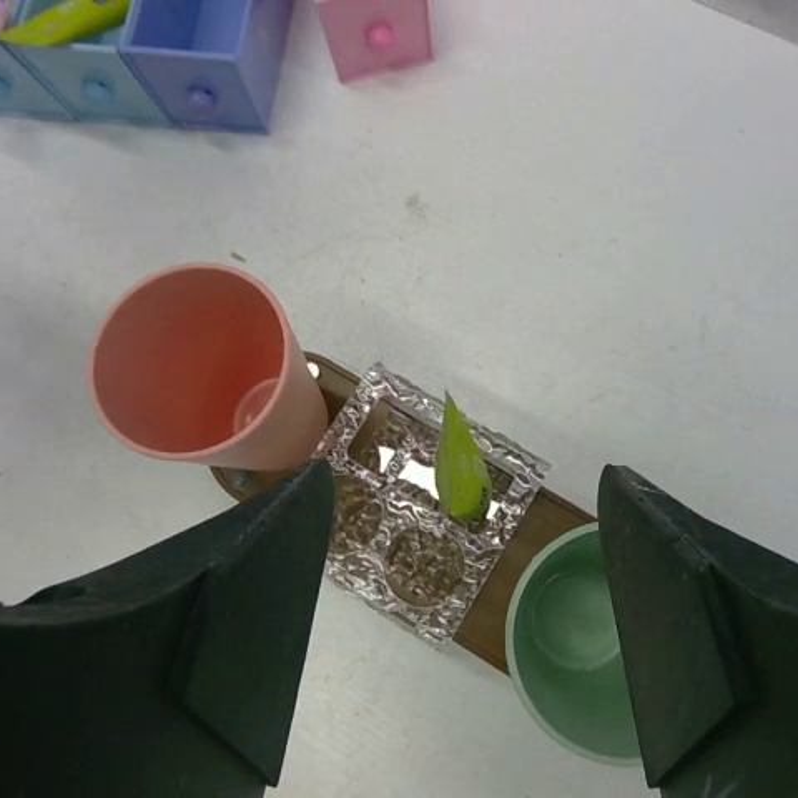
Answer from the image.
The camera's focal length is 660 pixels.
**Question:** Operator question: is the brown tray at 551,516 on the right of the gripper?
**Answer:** Yes

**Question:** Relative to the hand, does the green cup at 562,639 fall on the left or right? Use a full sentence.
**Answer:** With the gripper as reference, the green cup at 562,639 sits to the right.

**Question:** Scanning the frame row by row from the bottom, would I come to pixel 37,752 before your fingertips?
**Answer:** Yes.

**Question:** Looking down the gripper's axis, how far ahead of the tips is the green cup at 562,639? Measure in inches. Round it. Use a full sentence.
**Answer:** In the pointing direction, the distance still to close between the jaws and the green cup at 562,639 is 2 inches.

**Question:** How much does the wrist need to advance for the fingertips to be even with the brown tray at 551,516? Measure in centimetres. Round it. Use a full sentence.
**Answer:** Along the gripper's pointing direction, the brown tray at 551,516 lies ahead of the fingertips by 11 centimetres.

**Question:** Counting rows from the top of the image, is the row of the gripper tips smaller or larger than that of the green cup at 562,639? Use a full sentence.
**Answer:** The row number is smaller for the gripper tips.

